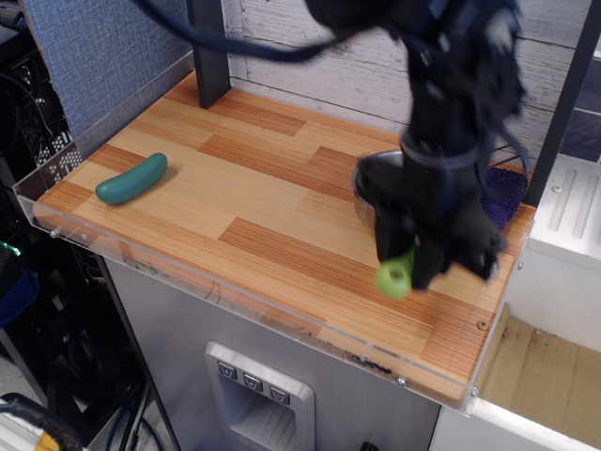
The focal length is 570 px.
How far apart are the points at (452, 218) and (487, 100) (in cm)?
8.0
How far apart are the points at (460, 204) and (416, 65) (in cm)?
8.7
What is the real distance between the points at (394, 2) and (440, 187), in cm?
13.8
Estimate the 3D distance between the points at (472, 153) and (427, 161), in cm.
2.3
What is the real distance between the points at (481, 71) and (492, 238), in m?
0.10
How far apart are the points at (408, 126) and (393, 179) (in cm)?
5.1
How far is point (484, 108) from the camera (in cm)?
25.6
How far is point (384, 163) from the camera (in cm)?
34.6
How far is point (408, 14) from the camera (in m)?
0.20
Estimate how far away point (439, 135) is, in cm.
27.6
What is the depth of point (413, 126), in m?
0.29
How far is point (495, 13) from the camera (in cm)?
22.0
